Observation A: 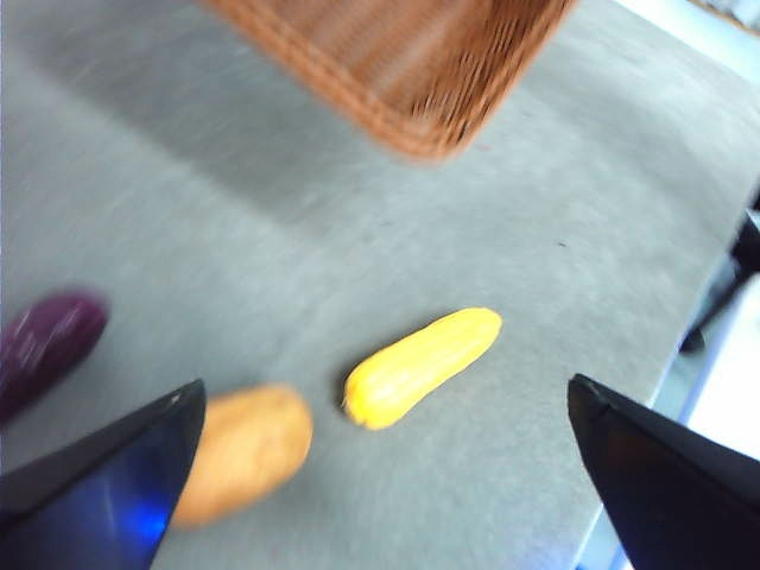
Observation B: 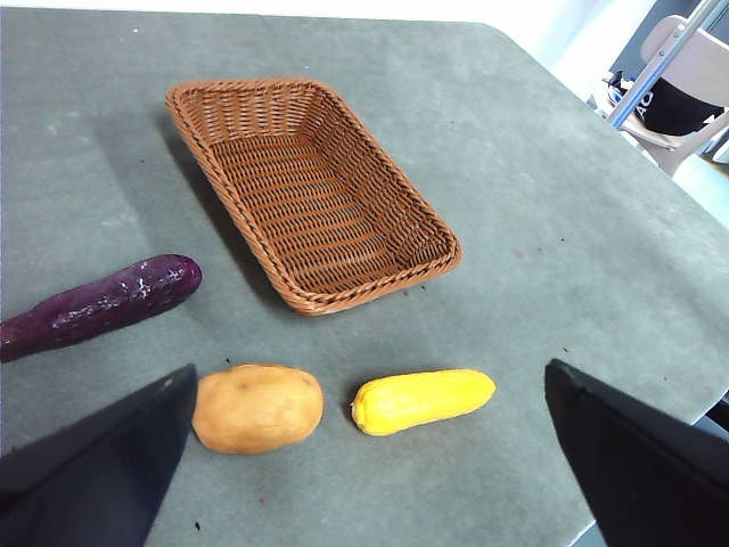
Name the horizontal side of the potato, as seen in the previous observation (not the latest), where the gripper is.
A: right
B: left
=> A
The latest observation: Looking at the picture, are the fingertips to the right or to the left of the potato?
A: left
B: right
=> B
